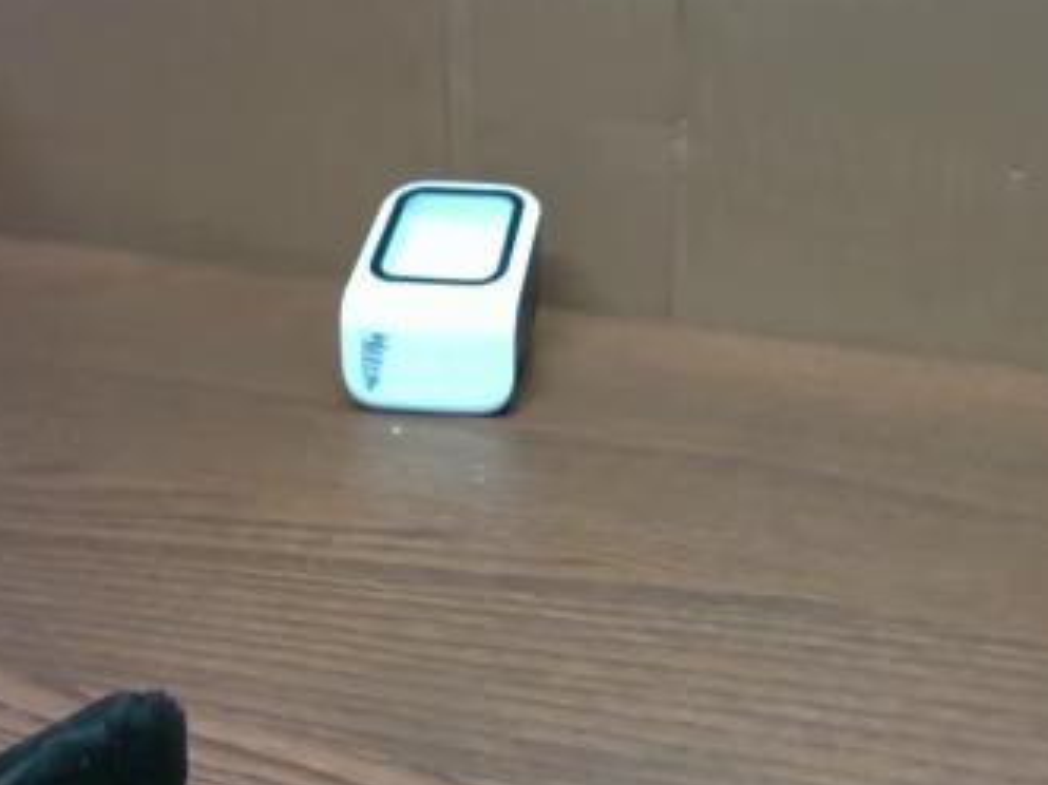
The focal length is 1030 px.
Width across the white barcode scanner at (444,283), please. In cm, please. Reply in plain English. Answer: A gripper closing on the white barcode scanner at (444,283) needs an opening of about 9.4cm.
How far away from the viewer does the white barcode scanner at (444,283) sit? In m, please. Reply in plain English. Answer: The depth of the white barcode scanner at (444,283) is 0.528m.
